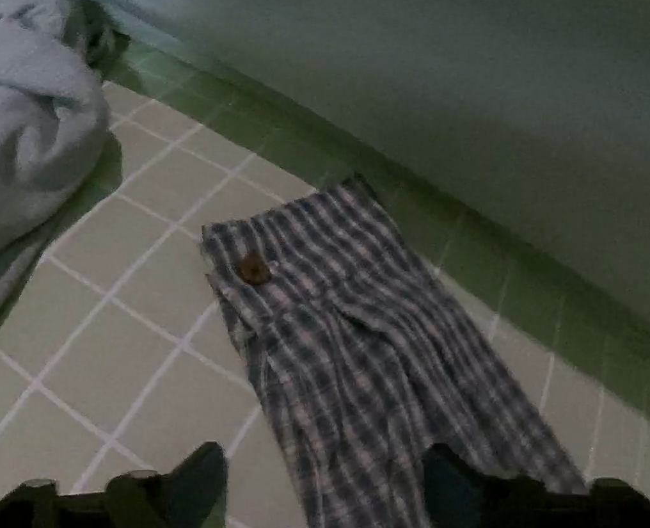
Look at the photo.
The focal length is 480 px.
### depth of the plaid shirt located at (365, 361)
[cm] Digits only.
17.7

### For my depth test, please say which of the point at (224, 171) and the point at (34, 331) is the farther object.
point at (224, 171)

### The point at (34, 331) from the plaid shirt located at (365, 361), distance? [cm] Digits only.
12.5

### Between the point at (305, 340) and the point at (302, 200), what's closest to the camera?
point at (305, 340)

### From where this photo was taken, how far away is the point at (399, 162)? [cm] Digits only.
25.3

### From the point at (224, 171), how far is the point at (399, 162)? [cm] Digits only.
9.4

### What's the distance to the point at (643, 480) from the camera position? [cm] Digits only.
18.2

